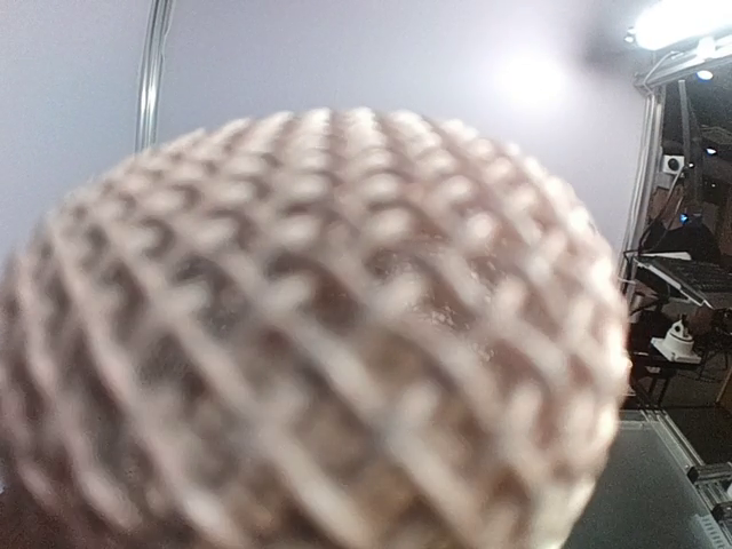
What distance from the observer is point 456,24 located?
580 mm

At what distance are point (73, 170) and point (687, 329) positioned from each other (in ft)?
5.73

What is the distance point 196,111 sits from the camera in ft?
2.27

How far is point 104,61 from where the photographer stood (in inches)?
21.04

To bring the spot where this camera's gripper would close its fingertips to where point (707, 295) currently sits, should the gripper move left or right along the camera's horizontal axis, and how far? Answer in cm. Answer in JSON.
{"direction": "right", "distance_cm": 55.5}

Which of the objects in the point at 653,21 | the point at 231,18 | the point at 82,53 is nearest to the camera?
the point at 653,21

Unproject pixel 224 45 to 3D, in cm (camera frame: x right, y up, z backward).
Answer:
(-30.9, 49.1, -64.2)

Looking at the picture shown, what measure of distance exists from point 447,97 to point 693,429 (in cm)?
262.5

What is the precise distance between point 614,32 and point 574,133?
0.23m

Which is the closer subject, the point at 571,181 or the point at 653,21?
the point at 653,21

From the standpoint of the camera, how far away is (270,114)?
675 mm

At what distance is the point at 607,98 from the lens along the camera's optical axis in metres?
0.57

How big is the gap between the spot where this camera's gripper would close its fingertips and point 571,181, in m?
0.69

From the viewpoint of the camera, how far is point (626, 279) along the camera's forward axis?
64.5 cm

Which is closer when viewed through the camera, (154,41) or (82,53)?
(82,53)

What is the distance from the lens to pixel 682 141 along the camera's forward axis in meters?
0.51

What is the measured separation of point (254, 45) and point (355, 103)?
24.9cm

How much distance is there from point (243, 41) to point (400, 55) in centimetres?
32.1

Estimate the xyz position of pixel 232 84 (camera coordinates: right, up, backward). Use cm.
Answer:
(-28.7, 40.4, -66.5)

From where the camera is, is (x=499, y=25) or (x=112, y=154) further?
(x=112, y=154)

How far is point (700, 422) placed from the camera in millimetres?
1875

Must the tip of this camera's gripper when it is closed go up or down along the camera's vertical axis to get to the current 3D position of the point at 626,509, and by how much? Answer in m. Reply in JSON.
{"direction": "down", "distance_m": 0.330}

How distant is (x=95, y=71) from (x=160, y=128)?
0.682ft

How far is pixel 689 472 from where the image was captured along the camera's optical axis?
53.8cm

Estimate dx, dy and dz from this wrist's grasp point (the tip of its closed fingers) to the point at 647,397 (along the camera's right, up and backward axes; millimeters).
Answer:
(729, -247, -737)

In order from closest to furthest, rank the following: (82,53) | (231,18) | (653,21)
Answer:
(653,21)
(82,53)
(231,18)

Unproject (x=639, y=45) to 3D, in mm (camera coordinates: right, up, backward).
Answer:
(425, 387, -436)
